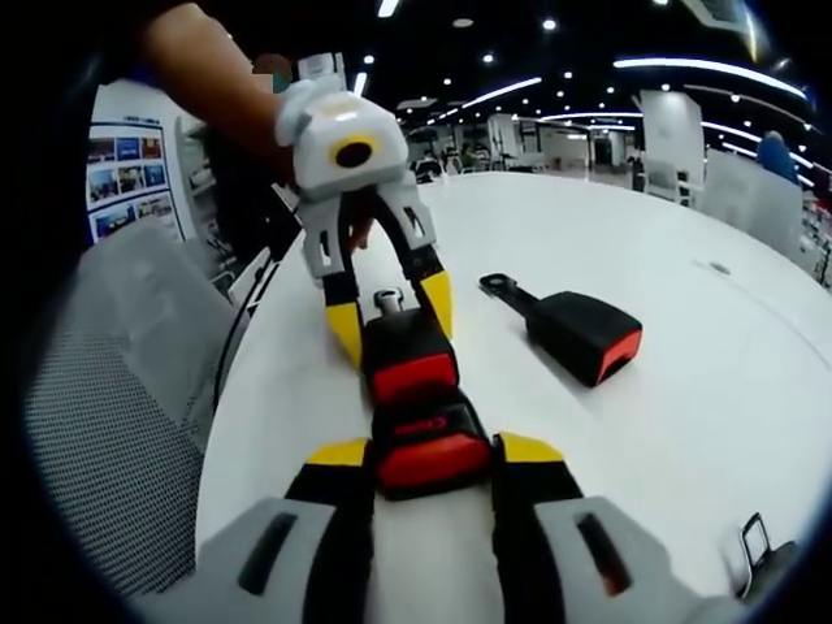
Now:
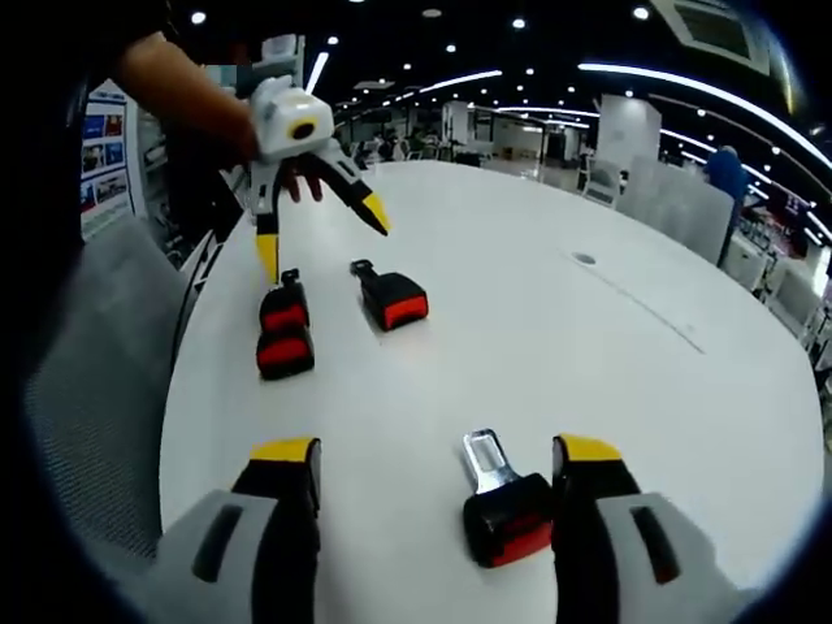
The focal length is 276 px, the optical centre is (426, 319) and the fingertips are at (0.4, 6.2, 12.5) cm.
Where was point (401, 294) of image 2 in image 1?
[615, 329]
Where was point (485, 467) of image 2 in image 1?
out of view
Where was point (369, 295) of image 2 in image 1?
[547, 328]
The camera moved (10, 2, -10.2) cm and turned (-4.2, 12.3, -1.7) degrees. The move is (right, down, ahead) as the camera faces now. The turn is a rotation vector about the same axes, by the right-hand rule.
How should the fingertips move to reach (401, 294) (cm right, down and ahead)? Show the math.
In image 1: (615, 329)
Lens distortion: too large to triangulate
Depth by eye: about 25.3 cm
Right of the camera = (x - centre x) * depth / focal length = (401 - 426) * 25.3 / 276 = -2.3 cm
Down from the camera = (y - centre y) * depth / focal length = (294 - 319) * 25.3 / 276 = -2.3 cm
From the fingertips = (right, down, depth) - fingertips = (-2.3, -2.3, 25.3) - (0.4, 6.2, 12.5) = (-2.7, -8.5, 12.8) cm
Is that point where the fingertips would close? no
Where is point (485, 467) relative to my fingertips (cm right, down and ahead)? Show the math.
In image 1: out of view, so can't triangulate
Depth by eye: about 14.7 cm
Right of the camera: about 3.6 cm
Down from the camera: about 9.0 cm
From the fingertips = (right, down, depth) - fingertips = (3.6, 9.0, 14.7) - (0.4, 6.2, 12.5) = (3.2, 2.8, 2.2) cm
Is that point where the fingertips would close? no
